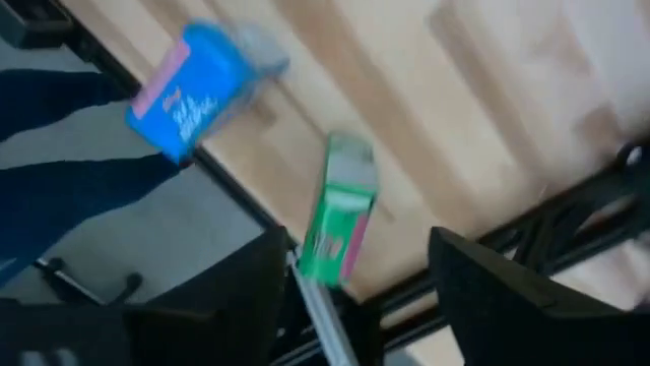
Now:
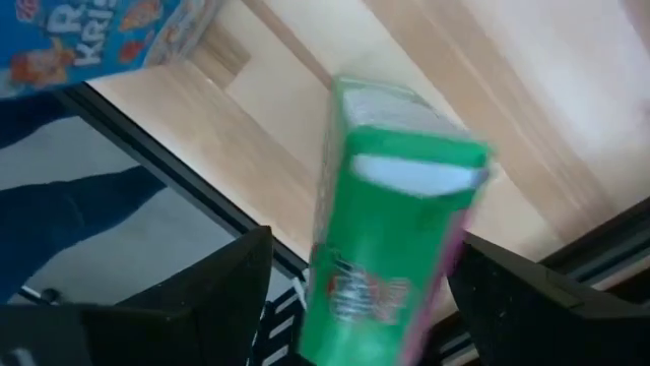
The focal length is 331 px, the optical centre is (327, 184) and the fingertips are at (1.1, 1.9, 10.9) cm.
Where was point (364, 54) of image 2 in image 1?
[342, 122]
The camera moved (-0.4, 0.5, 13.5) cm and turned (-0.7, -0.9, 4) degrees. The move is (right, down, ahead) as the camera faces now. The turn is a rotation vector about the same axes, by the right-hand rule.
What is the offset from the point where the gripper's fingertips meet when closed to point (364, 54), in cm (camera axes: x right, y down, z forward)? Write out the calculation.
Same point in image 1: (342, 122)
Lens distortion: small
With the camera's turn undone = (342, 122) rotated by (0.7, 0.9, -4) degrees = (343, 117)
Shift in y = 117 - 54 = 63 px
Pixels from centre = 117 - 184 = -67 px
Depth = (focal length * move down - pixels from centre * move ahead) / shift = (331 * 0.5 - (-67) * 13.5) / 63 = (165.5 - (-904.5)) / 63 = 1070 / 63 = 17.0 cm
Right of the camera = (x - centre x) * depth / focal length = (364 - 327) * 17.0 / 331 = 1.9 cm
Down from the camera = (y - centre y) * depth / focal length = (54 - 184) * 17.0 / 331 = -6.7 cm
From the fingertips = (right, down, depth) - fingertips = (1.9, -6.7, 17.0) - (1.1, 1.9, 10.9) = (0.8, -8.6, 6.1) cm
Between the fingers? no
